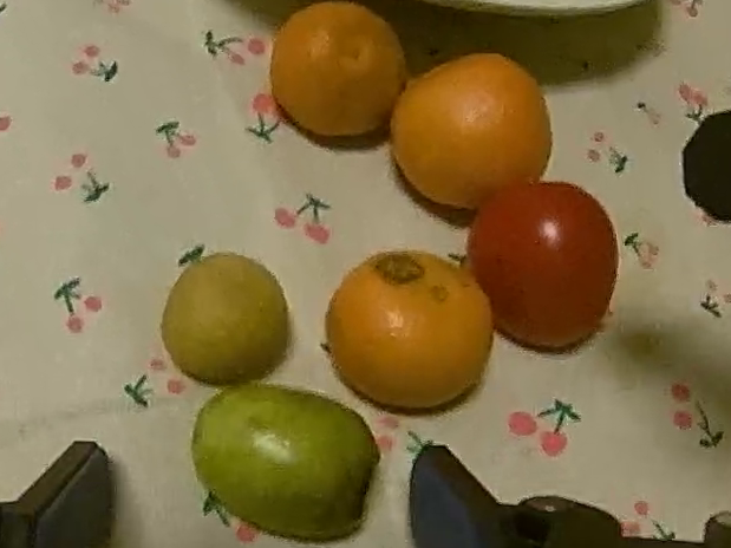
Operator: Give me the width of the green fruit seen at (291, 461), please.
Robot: To grasp the green fruit seen at (291, 461), the gripper must open about 3.4 cm.
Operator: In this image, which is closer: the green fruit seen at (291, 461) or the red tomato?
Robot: Of the green fruit seen at (291, 461) and the red tomato, nearest the camera position is the green fruit.
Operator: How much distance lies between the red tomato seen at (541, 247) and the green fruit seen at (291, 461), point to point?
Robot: The vector from the red tomato seen at (541, 247) to the green fruit seen at (291, 461) has a length of 7.8 cm.
